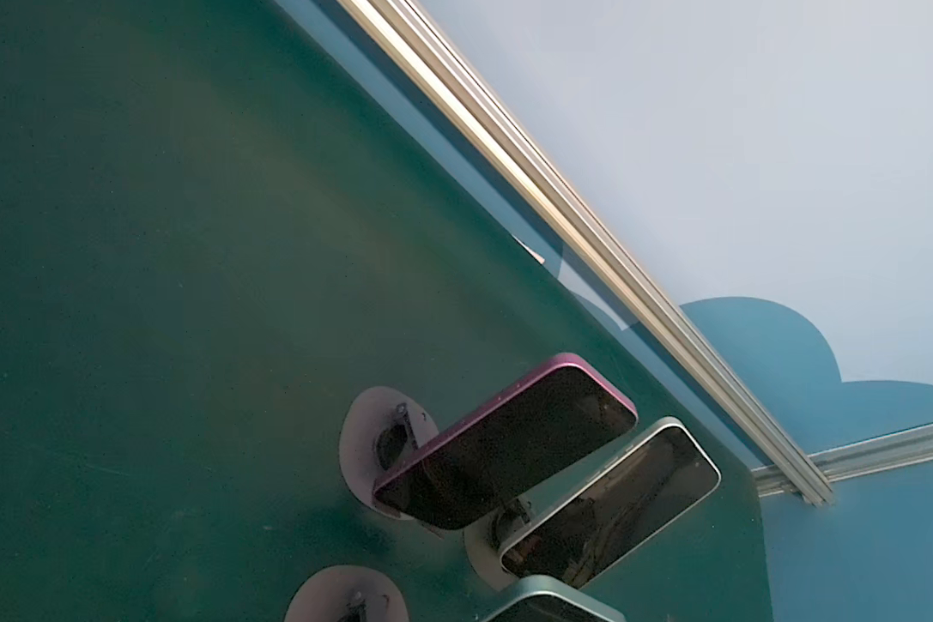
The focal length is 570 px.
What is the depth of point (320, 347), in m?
0.368
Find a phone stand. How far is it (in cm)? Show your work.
Pixel: (389, 425)
Edges: (362, 502), (403, 394)
Apparent size = sqrt((403 - 362)**2 + (502 - 394)**2) = 116 px
Physical size ~ 7.3 cm
Depth = focal length * physical size / apparent size = 570 * 7.3 / 116 = 35.9 cm
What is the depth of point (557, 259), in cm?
61.4
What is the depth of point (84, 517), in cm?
25.1
